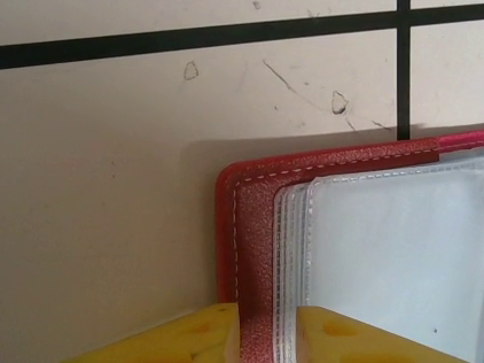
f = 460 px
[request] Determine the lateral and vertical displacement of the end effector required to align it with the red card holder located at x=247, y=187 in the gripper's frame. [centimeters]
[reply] 0.5 to the left, then 2.4 up
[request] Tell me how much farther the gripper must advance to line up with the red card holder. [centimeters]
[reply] 1.6
